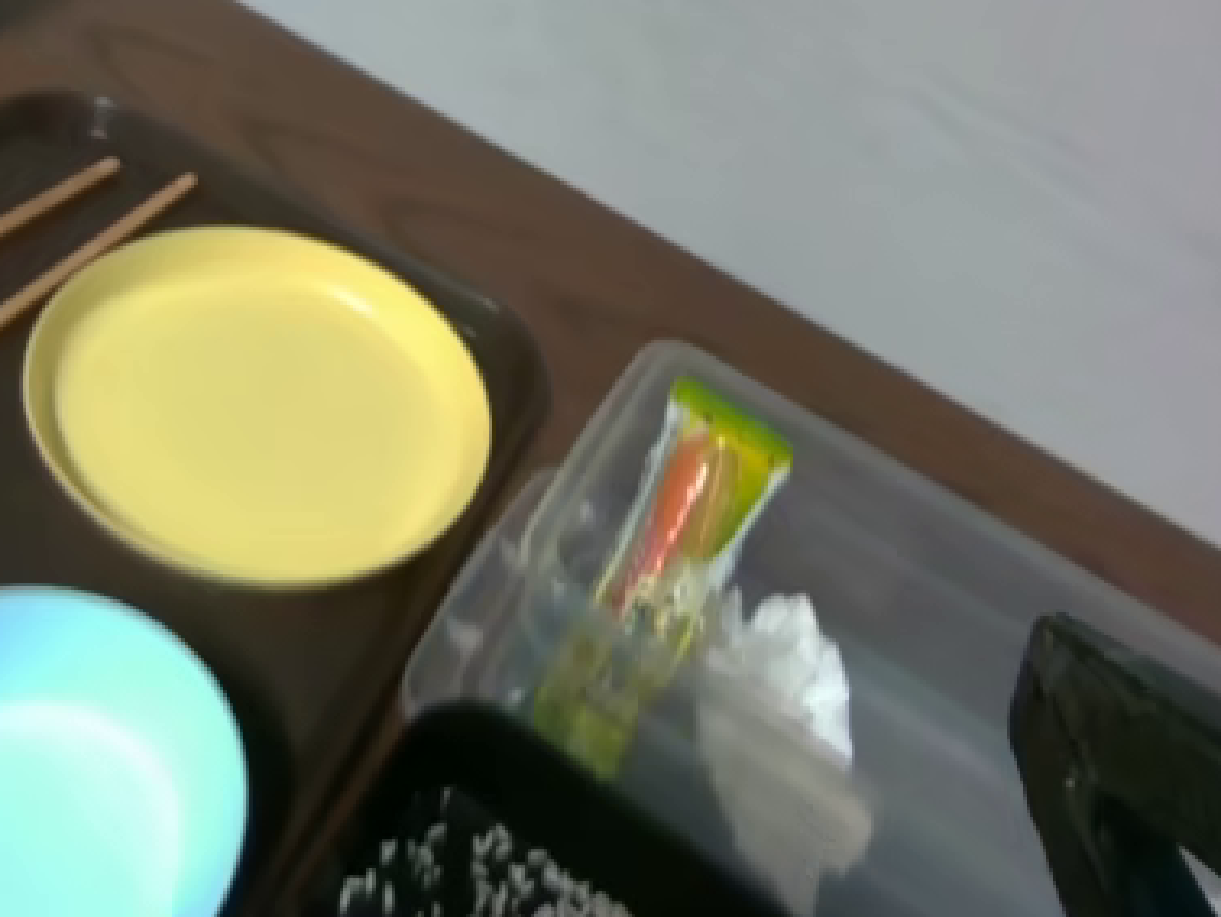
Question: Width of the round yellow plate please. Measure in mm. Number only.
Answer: 181

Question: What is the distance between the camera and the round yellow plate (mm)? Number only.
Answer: 433

